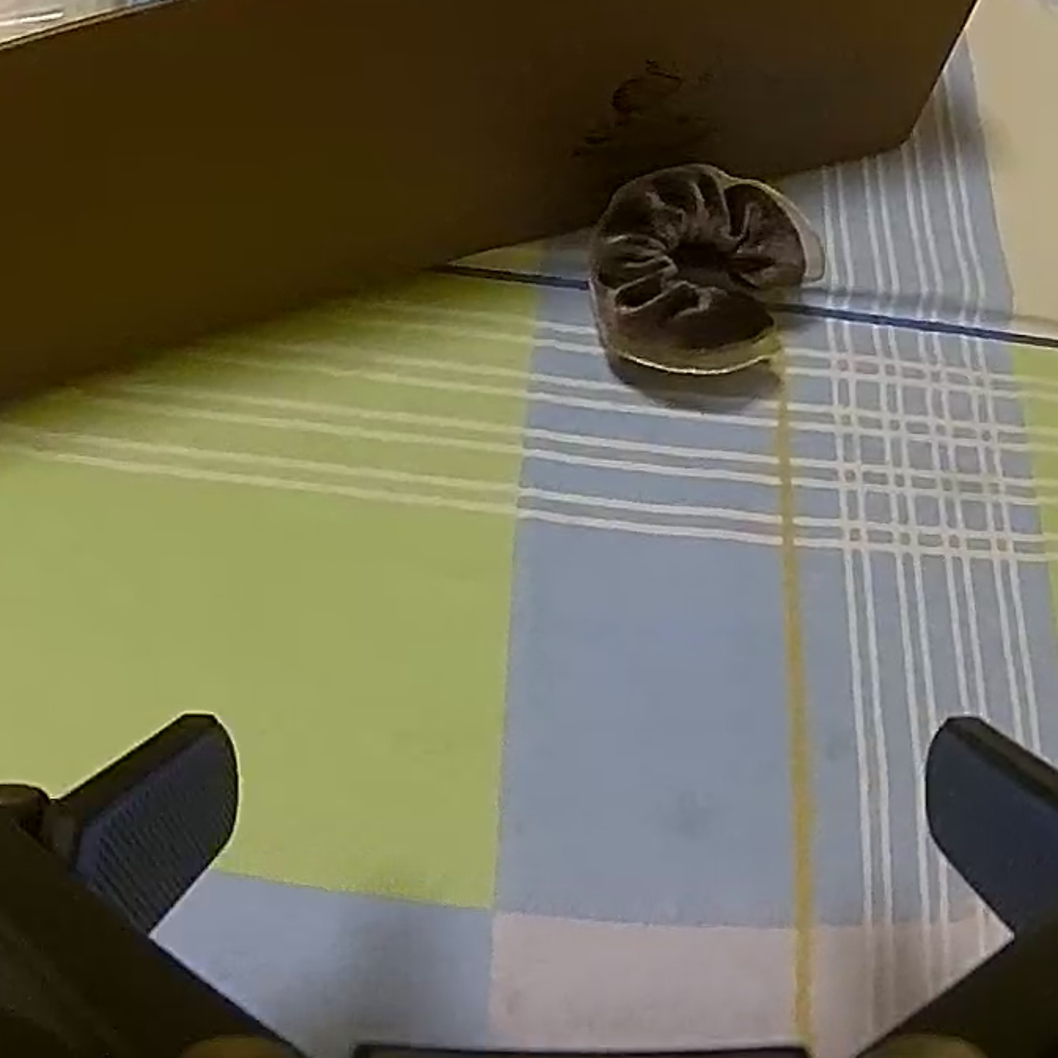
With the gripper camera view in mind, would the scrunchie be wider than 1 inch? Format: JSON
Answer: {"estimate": true}
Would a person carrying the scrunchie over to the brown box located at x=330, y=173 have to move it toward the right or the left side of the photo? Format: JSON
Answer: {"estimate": "left"}
